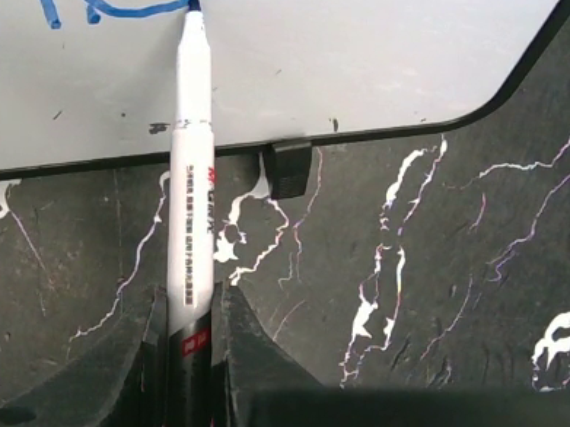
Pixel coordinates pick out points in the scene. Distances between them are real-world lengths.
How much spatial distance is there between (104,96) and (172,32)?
31mm

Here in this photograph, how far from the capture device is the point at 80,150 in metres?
0.196

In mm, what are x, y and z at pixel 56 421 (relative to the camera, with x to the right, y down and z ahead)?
(-27, 24, 71)

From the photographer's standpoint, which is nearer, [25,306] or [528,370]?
[25,306]

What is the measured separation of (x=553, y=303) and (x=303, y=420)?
0.911ft

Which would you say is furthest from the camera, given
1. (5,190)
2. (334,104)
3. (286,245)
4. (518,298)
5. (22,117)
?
(518,298)

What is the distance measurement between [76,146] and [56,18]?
0.184ft

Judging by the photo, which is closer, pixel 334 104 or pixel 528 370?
pixel 334 104

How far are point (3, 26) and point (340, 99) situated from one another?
0.099 meters

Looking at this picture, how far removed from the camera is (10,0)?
0.137 metres

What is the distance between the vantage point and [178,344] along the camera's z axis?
0.127 meters

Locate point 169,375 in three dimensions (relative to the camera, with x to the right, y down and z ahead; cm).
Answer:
(-2.3, 3.3, 12.5)

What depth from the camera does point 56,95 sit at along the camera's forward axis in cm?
17.0

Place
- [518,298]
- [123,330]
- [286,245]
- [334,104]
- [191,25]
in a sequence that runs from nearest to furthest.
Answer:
[123,330]
[191,25]
[334,104]
[286,245]
[518,298]

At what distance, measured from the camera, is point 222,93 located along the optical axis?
0.183m

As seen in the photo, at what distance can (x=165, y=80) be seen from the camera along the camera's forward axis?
0.569 ft

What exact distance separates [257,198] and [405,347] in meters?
0.091

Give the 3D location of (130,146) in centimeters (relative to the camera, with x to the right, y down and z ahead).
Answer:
(-5.0, -2.1, 19.9)

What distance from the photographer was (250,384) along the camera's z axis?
0.283 ft

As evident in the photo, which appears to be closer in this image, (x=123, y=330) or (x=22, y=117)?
(x=123, y=330)

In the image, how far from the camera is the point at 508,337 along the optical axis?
282mm

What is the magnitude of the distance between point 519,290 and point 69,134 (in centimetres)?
19.8

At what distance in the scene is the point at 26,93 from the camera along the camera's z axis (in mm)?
166
